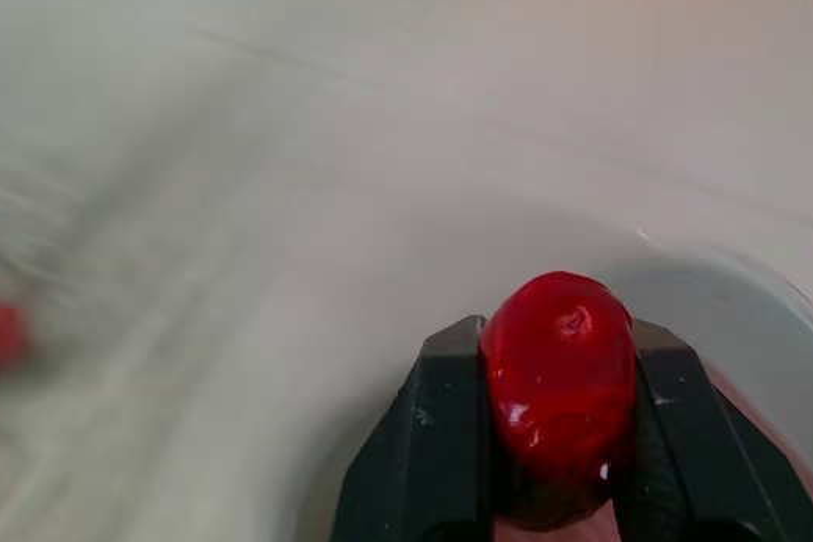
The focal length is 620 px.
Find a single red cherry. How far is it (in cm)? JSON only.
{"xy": [560, 379], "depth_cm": 6.8}
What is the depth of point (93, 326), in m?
0.245
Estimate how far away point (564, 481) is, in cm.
6.9
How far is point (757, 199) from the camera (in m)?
0.285
